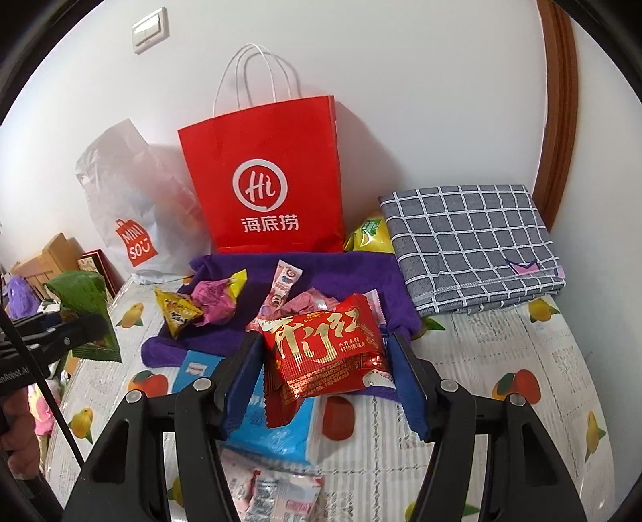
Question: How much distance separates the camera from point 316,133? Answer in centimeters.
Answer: 29

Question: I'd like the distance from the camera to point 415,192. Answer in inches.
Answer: 16

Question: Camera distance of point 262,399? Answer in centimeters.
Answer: 20

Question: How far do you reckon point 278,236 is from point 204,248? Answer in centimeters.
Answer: 16

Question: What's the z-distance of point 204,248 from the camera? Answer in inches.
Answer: 17

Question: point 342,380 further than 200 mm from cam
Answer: No.

